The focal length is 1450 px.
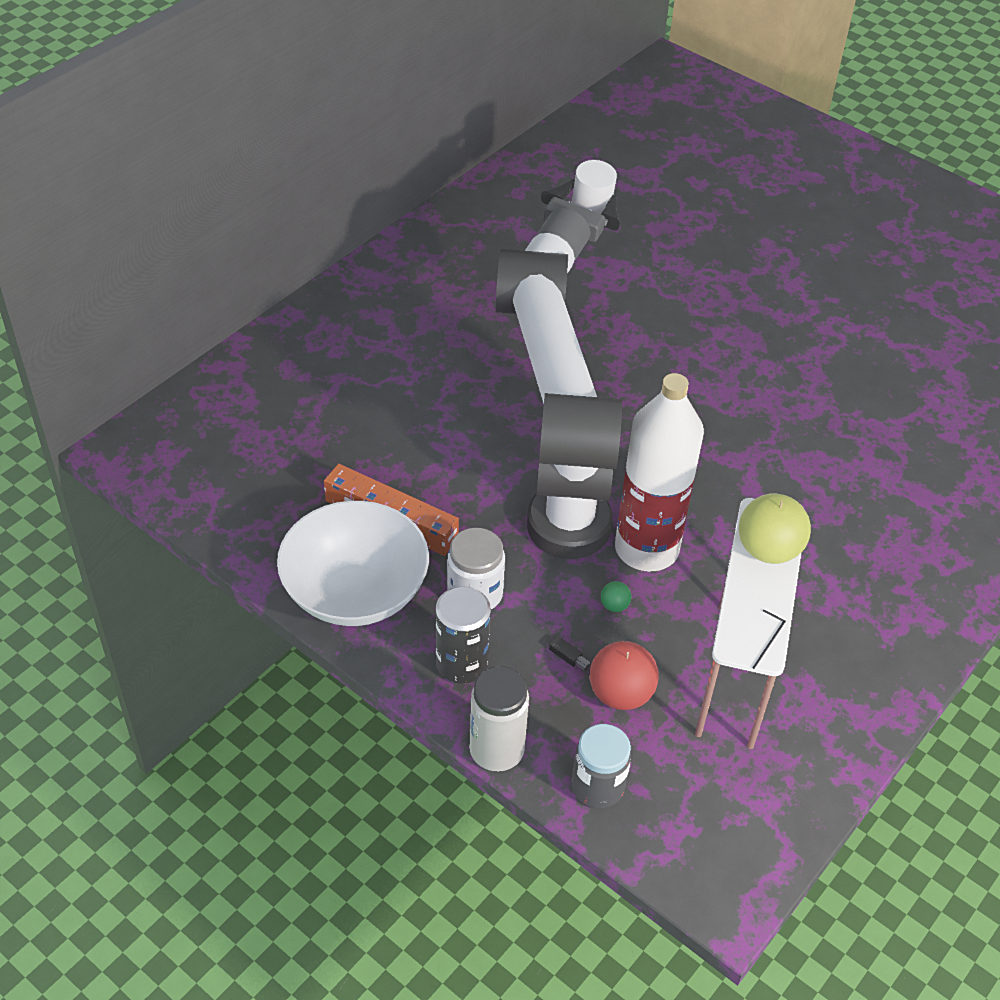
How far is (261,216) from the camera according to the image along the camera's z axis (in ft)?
6.959

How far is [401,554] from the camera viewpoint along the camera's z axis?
1912 mm

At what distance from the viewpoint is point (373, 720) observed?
2.787 m

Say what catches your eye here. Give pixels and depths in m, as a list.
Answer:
- bowl (353, 562): 1.926 m
- can (462, 634): 1.727 m

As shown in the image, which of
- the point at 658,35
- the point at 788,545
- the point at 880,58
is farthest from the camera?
the point at 880,58

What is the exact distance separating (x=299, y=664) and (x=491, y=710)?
1293mm

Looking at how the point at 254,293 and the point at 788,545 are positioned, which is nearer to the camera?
the point at 788,545

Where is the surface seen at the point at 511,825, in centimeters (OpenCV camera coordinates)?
(2.1, 59.5, 265.1)

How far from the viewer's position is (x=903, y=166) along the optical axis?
2544 mm

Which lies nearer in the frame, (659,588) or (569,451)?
(569,451)

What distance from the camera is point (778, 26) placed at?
3.216 metres

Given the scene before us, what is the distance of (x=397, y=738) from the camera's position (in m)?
2.763

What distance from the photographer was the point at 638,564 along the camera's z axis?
6.341 feet

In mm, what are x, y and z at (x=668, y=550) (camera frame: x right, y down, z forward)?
(222, 67, 1914)

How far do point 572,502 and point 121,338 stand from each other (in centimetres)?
67.4

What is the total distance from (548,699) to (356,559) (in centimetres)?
32.8

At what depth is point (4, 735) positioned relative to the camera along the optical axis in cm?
273.9

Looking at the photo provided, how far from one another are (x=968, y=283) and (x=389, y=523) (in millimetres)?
1069
